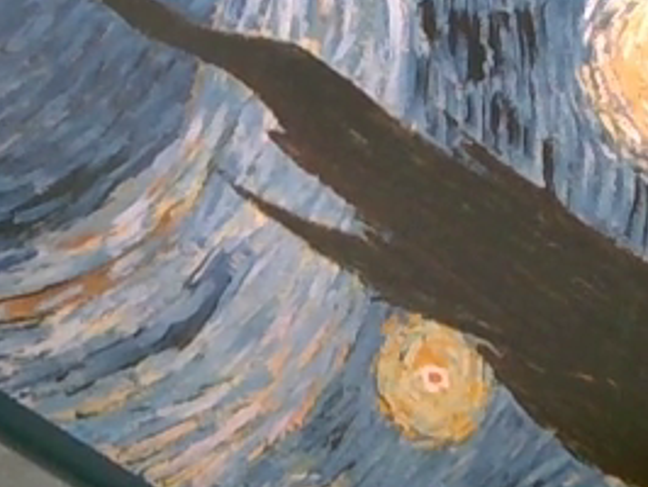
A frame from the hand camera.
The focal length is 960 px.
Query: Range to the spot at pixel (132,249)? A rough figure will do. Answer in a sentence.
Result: Relative to the camera, the spot at pixel (132,249) sits at a depth of 7 cm.
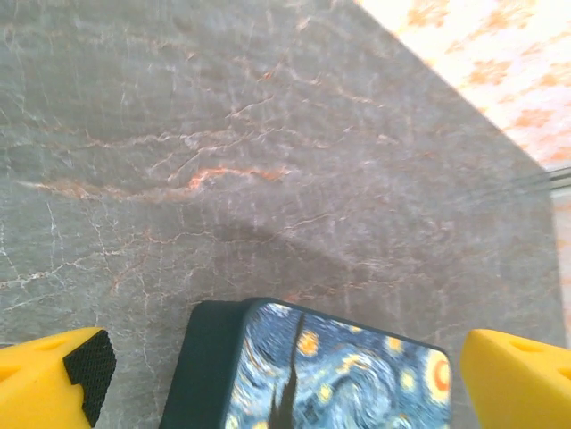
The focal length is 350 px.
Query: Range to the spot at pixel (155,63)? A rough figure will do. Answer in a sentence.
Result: Relative to the camera, the spot at pixel (155,63) sits at a depth of 24 cm.
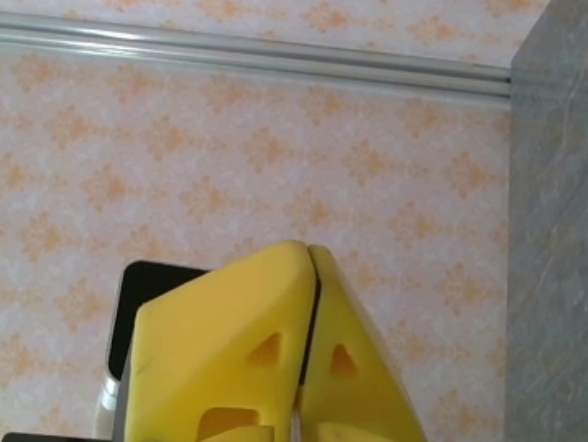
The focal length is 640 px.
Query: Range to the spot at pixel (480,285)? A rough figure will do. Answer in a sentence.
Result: Relative to the camera, the spot at pixel (480,285) sits at a depth of 74 cm.
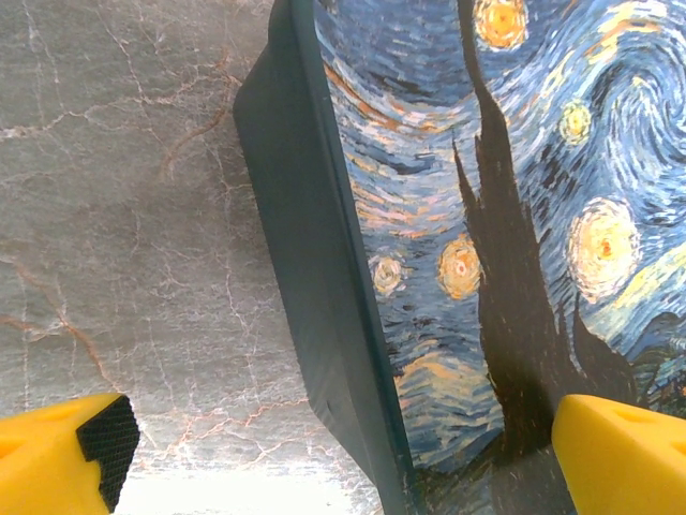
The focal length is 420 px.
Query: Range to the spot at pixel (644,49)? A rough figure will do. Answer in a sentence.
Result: Relative to the camera, the spot at pixel (644,49) sits at a depth of 9 cm.
